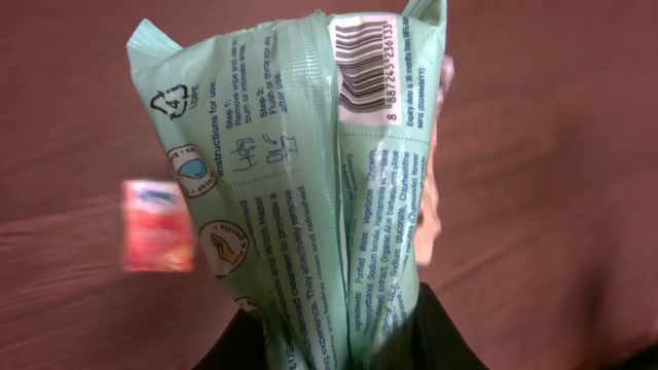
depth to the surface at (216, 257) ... 7.0 centimeters
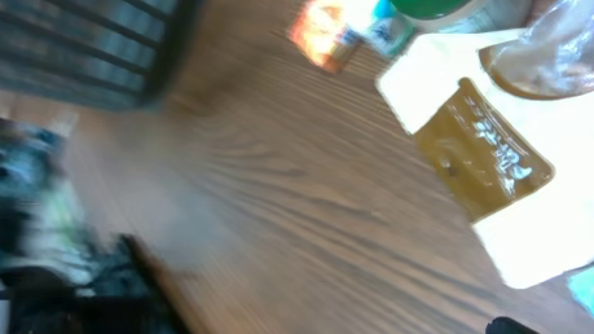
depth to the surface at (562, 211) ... 21.2 centimeters
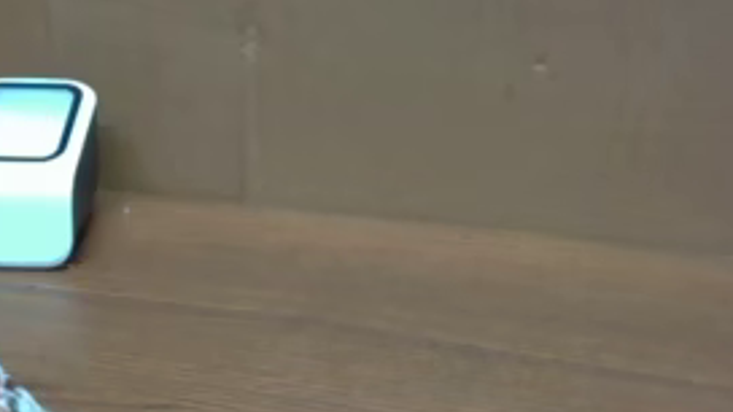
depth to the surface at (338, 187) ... 62.9 centimeters
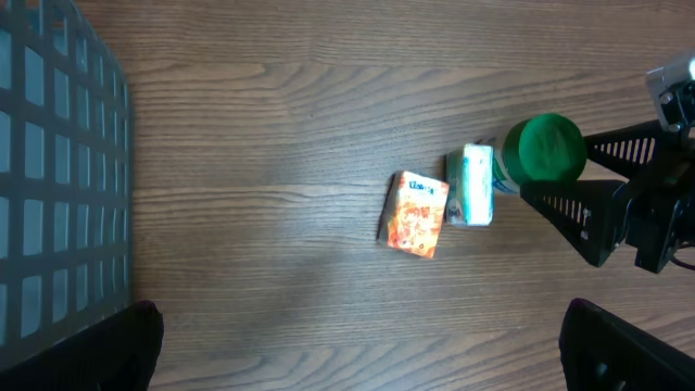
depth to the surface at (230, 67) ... 34.7 centimeters
